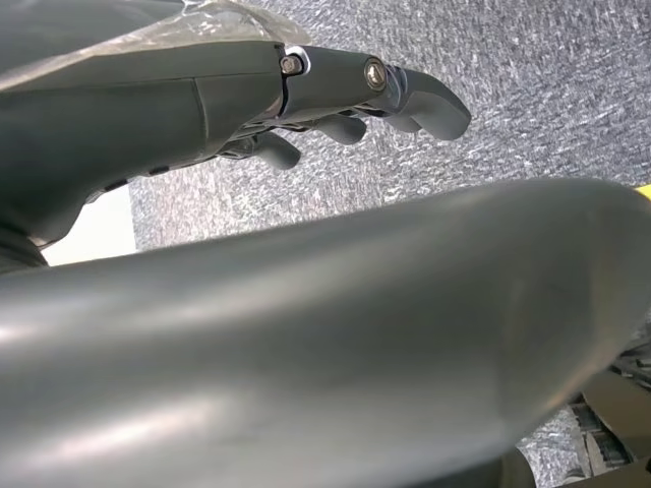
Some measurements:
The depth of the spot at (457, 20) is 66 centimetres.
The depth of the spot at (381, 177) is 74 centimetres.
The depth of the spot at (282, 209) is 89 centimetres.
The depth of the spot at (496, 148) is 62 centimetres.
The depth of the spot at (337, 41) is 80 centimetres.
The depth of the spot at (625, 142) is 52 centimetres.
